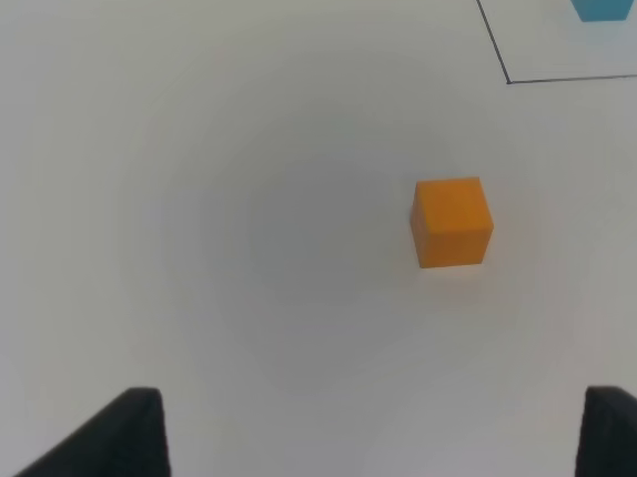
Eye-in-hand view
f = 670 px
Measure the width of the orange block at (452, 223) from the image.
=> 5.1 centimetres
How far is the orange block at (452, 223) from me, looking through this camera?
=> 38.9 centimetres
